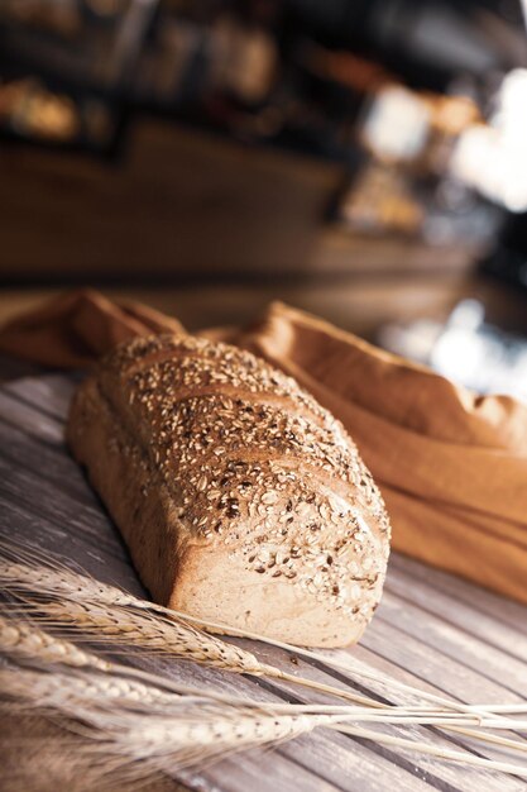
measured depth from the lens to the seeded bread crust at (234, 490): 67.1 centimeters
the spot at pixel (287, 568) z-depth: 67.1 centimeters
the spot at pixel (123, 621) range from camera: 62.9 centimeters
